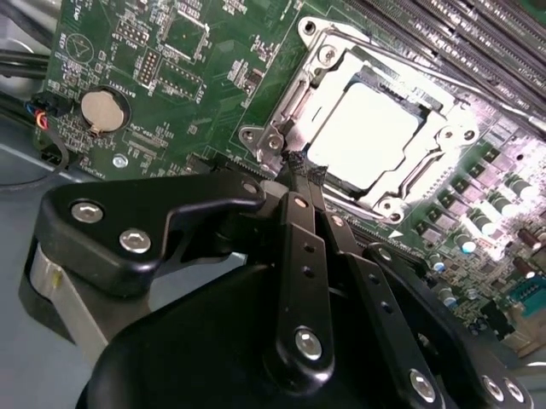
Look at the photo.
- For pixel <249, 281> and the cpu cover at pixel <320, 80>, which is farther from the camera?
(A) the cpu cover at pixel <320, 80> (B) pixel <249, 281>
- A
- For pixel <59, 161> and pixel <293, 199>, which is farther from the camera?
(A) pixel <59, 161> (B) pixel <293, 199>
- A
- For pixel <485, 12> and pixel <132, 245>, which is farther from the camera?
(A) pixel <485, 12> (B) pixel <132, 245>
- A
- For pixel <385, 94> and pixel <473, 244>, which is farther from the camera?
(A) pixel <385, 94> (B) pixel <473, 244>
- B
